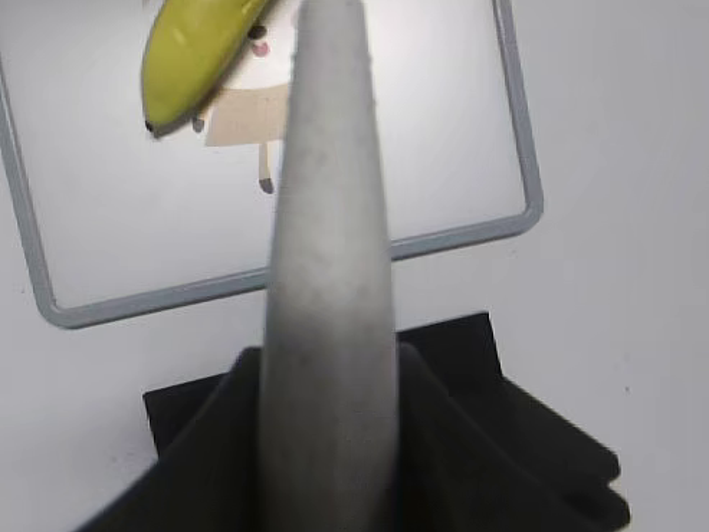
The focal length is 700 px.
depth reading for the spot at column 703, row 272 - 322mm
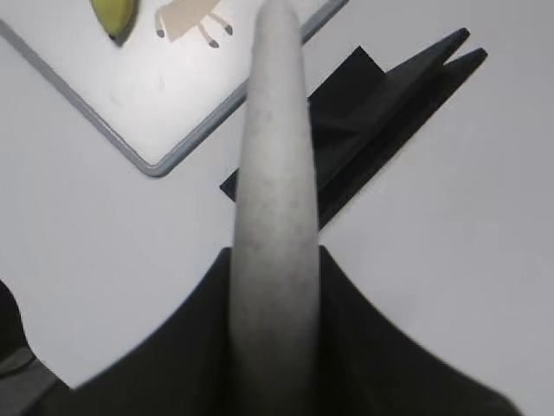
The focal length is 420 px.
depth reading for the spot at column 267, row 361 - 86mm
